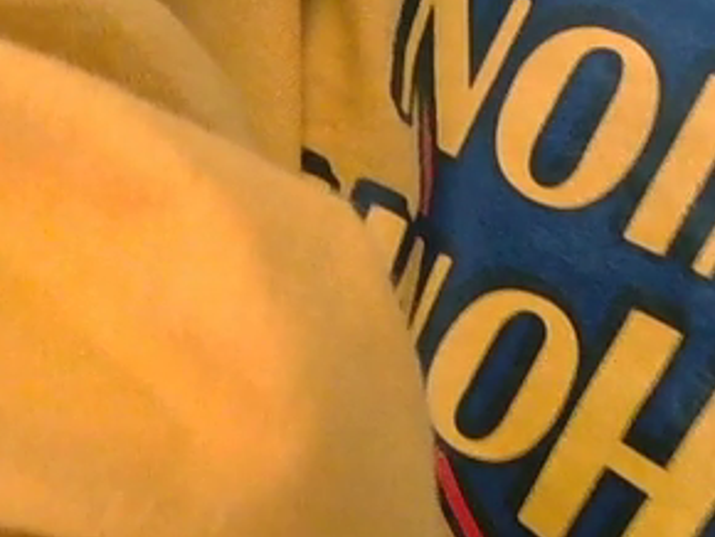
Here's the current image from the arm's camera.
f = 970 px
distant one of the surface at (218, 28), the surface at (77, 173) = The surface at (218, 28)
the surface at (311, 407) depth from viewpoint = 2.6 inches
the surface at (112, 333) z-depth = 2.7 inches
